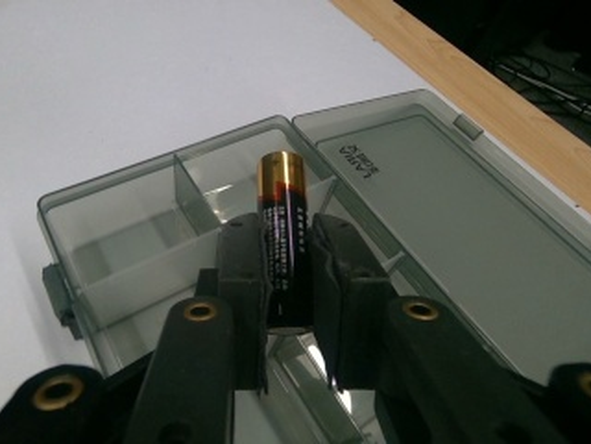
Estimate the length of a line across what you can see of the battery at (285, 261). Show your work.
Physical size: about 4.2 cm
Endpoints: (279, 152), (290, 333)
Apparent size = sqrt((290 - 279)^2 + (333 - 152)^2) = 181 px
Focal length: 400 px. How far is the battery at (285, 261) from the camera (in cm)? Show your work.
Depth = focal length * physical size / apparent size = 400 * 4.2 / 181 = 9.3 cm
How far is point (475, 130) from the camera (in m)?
0.275
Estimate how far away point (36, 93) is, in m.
0.265
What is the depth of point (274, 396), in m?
0.176
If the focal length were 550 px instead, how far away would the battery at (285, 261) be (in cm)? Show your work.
Depth = focal length * physical size / apparent size = 550 * 4.2 / 181 = 12.8 cm
